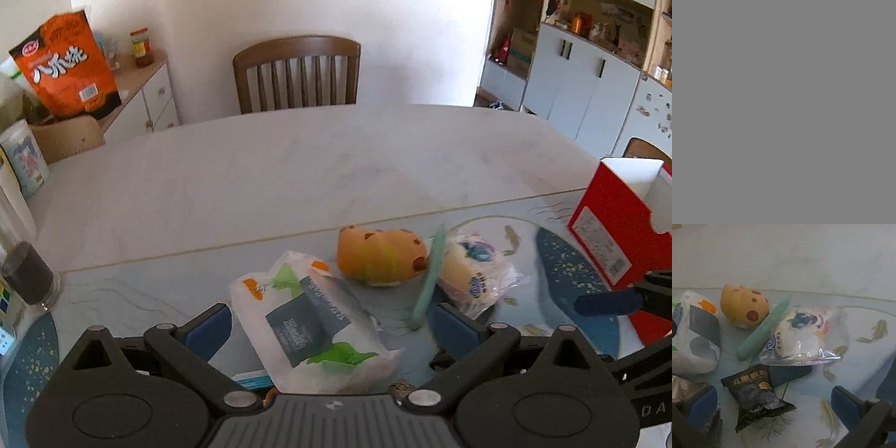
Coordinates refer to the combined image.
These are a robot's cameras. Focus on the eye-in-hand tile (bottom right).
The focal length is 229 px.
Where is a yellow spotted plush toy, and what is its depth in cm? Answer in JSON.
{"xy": [743, 308], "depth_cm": 26.5}
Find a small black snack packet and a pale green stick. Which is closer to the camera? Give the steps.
Small black snack packet: at (757, 396), depth: about 20.1 cm
Pale green stick: at (765, 329), depth: about 26.2 cm
Depths: 20.1 < 26.2
Closer to the camera: small black snack packet
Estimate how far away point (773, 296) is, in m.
0.336
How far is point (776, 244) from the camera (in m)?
0.446
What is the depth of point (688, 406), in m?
0.096
